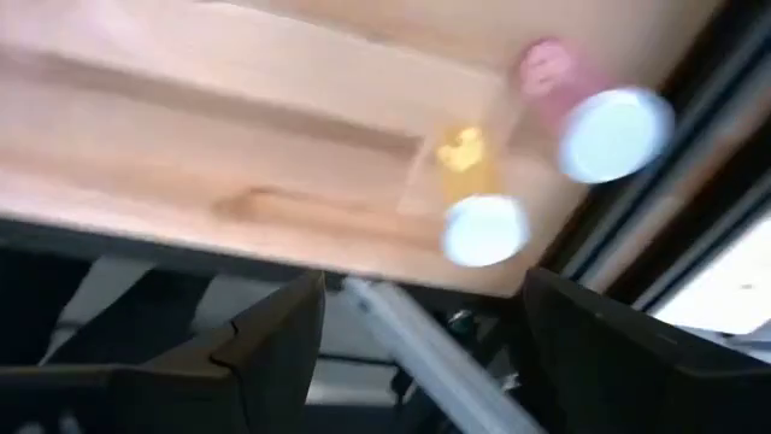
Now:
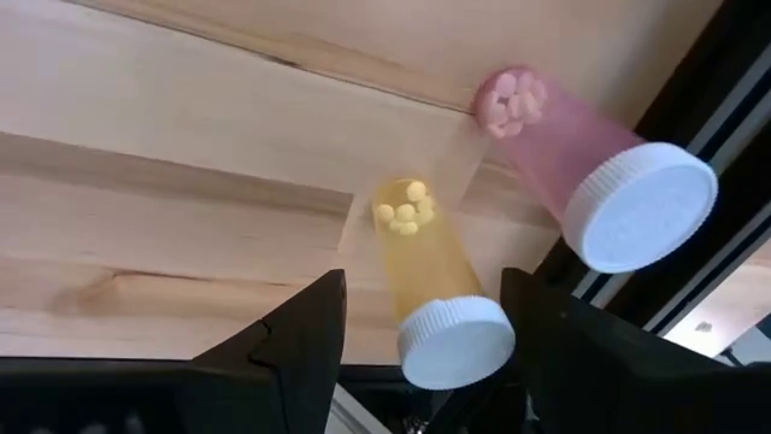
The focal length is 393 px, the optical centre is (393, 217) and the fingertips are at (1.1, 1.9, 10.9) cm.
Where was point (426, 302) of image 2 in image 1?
[464, 198]
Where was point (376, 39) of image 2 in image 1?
[442, 22]
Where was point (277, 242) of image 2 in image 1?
[362, 173]
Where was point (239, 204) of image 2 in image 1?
[337, 141]
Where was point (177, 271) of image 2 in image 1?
[292, 188]
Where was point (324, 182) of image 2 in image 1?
[401, 127]
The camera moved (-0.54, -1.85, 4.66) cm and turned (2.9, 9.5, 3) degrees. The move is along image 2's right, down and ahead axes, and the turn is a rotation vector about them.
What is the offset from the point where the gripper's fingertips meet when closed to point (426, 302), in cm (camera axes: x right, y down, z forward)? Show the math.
Match in image 1: (464, 198)
Lens distortion: small
With the camera's turn undone = (464, 198) rotated by (-2.9, -9.5, -3) degrees = (397, 216)
Shift in y = 216 - 302 = -86 px
Pixels from centre = 216 - 217 = -1 px
Depth = (focal length * move down - pixels from centre * move ahead) / shift = (393 * (-1.85) - (-1) * 4.66) / (-86) = (-727.05 - (-4.66)) / (-86) = -722.39 / (-86) = 8.4 cm
Right of the camera = (x - centre x) * depth / focal length = (426 - 393) * 8.4 / 393 = 0.7 cm
Down from the camera = (y - centre y) * depth / focal length = (302 - 217) * 8.4 / 393 = 1.8 cm
From the fingertips = (right, down, depth) - fingertips = (0.7, 1.8, 8.4) - (1.1, 1.9, 10.9) = (-0.4, -0.1, -2.5) cm
Would closing now pinch that exact spot? yes
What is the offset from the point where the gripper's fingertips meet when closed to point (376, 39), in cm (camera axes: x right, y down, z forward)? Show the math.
Match in image 1: (442, 22)
Lens distortion: small
With the camera's turn undone = (442, 22) rotated by (-2.9, -9.5, -3) degrees = (367, 47)
Shift in x = 367 - 376 = -9 px, too small to triangulate
Depth: about 10.1 cm
Right of the camera = (x - centre x) * depth / focal length = (376 - 393) * 10.1 / 393 = -0.4 cm
Down from the camera = (y - centre y) * depth / focal length = (39 - 217) * 10.1 / 393 = -4.6 cm
From the fingertips = (right, down, depth) - fingertips = (-0.4, -4.6, 10.1) - (1.1, 1.9, 10.9) = (-1.5, -6.5, -0.8) cm
Would closing now pinch that exact spot? no
